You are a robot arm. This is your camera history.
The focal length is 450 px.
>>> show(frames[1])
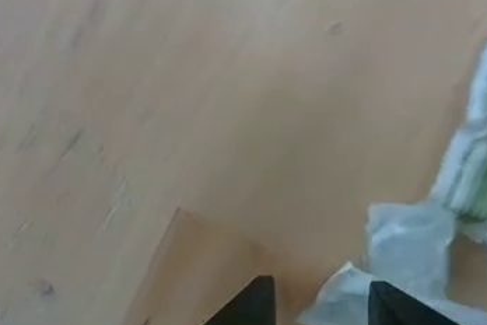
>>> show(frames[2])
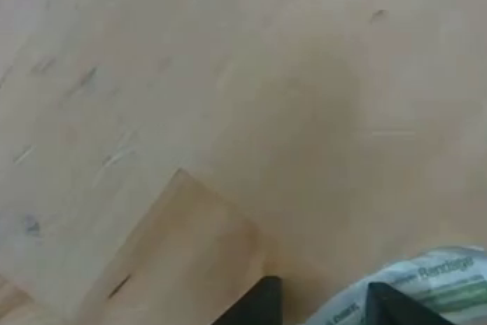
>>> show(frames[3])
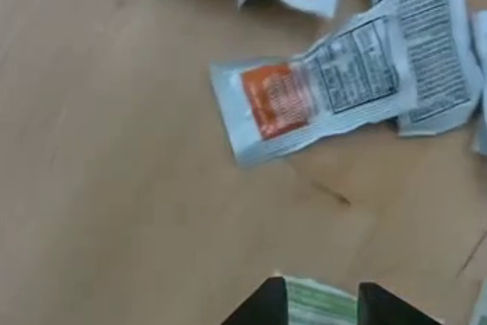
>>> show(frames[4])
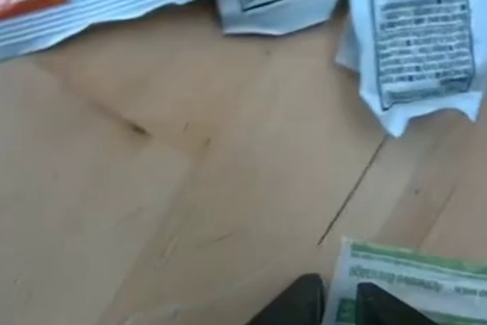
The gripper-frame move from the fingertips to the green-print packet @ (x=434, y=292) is 1.0 in to the right, 0.1 in up and 0.1 in back.
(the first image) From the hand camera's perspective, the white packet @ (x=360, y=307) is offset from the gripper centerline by 0.2 in down.
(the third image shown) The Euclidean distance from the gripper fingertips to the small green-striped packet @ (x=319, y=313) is 1.6 in.
